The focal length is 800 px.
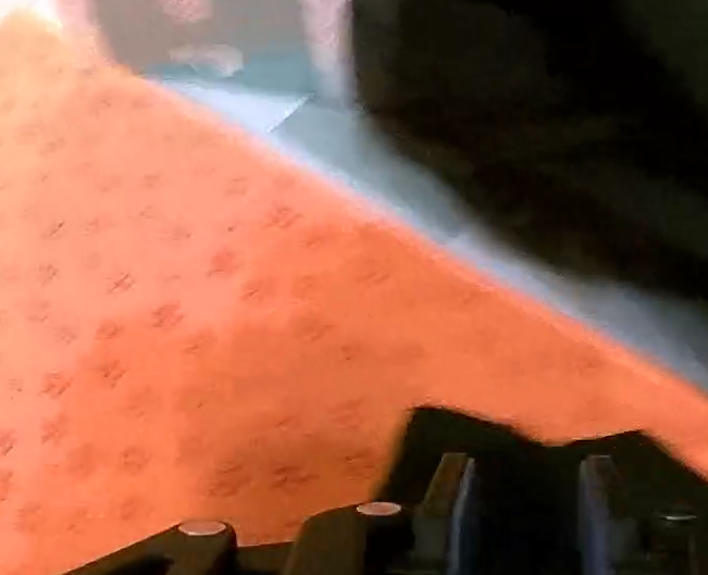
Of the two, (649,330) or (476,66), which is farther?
(649,330)

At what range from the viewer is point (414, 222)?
0.977ft

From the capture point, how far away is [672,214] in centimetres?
16.8

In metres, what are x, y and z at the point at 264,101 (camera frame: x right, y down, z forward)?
(-0.040, -0.079, 0.343)

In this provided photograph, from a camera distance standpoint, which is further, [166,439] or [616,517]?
[166,439]

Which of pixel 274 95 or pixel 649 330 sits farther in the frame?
pixel 274 95

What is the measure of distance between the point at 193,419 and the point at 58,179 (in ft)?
0.441

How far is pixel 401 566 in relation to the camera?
0.091 meters

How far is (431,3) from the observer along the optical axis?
178 millimetres

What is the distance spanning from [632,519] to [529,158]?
0.373ft

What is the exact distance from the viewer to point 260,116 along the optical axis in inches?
13.30

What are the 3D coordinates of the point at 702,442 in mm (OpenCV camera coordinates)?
(108, 50, 235)

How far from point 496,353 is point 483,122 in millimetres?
94

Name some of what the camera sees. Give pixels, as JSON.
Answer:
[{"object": "black cloth", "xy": [525, 467]}]

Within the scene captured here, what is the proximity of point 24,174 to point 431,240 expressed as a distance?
0.186 meters

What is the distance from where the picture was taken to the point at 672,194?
0.548ft

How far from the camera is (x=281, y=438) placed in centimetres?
25.9

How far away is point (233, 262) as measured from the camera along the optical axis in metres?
0.298
